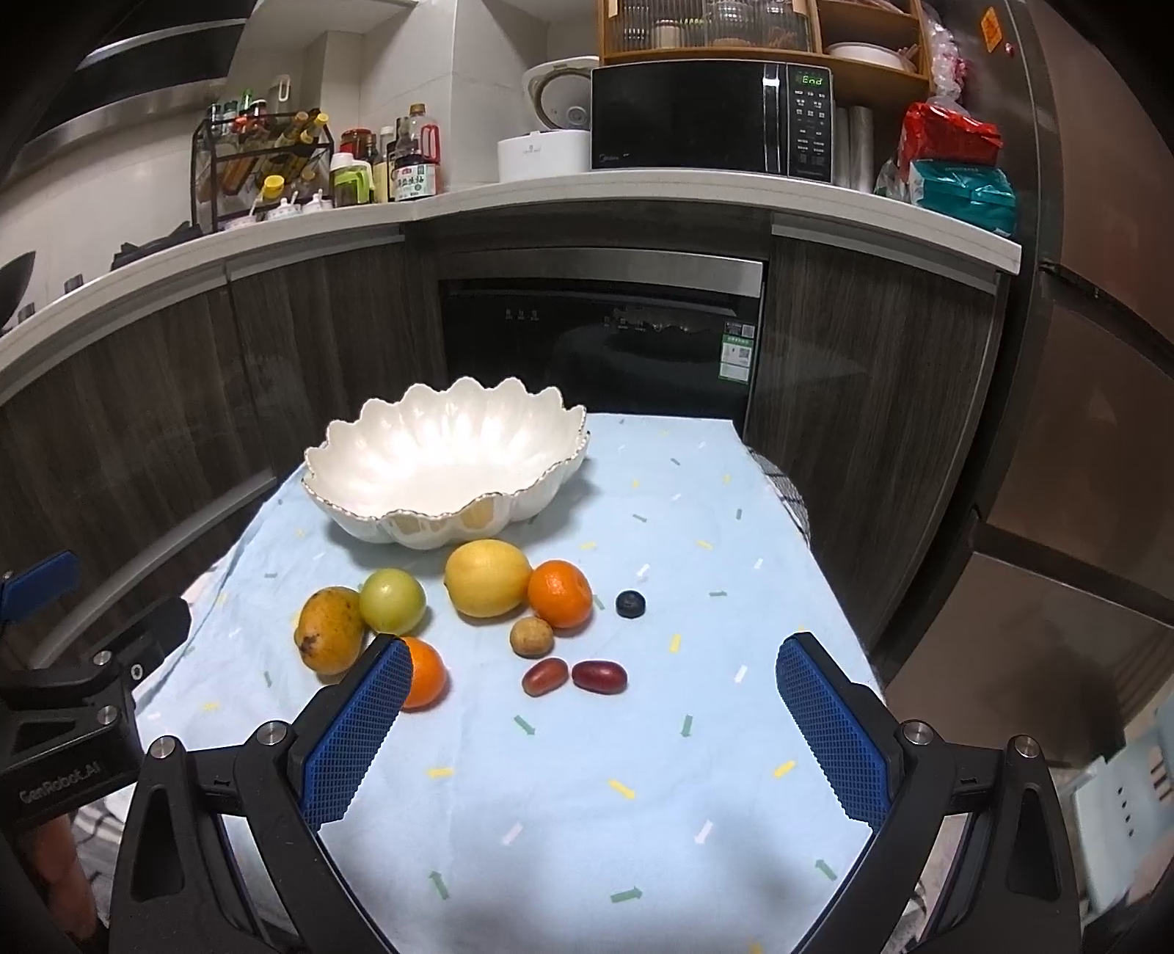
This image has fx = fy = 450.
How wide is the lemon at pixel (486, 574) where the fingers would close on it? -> 5.7 centimeters
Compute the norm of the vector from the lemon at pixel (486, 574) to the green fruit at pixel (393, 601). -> 6.6 centimeters
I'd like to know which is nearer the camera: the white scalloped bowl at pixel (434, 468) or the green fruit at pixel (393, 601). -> the green fruit
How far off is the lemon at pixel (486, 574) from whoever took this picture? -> 28.6 centimeters
